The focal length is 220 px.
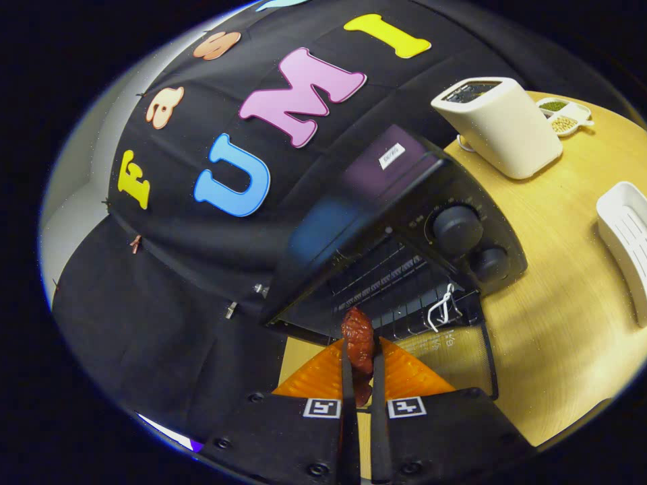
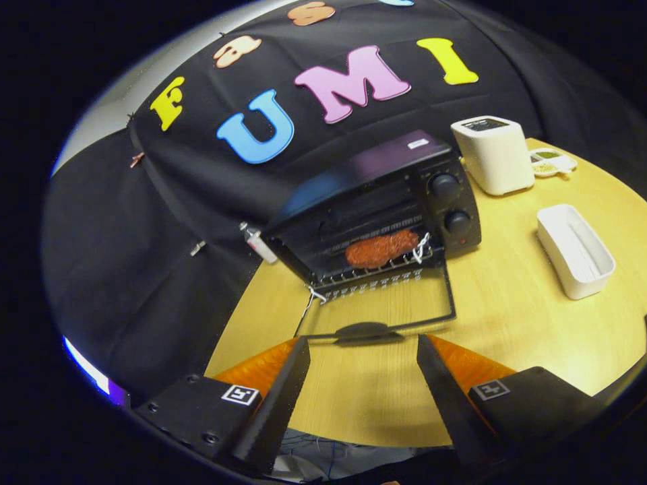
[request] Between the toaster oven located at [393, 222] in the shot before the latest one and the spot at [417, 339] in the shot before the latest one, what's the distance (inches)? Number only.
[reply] 8.8
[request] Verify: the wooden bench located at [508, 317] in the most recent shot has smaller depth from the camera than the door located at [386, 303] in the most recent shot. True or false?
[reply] True
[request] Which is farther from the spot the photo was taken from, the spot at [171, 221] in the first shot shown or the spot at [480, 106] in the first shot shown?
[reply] spot at [171, 221] in the first shot shown
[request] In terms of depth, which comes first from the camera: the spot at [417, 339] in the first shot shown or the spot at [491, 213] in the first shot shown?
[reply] spot at [491, 213] in the first shot shown
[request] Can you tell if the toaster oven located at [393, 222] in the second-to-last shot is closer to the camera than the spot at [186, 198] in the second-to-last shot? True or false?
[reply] True
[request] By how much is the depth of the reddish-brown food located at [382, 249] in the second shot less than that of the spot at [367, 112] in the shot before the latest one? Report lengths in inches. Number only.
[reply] 9.9
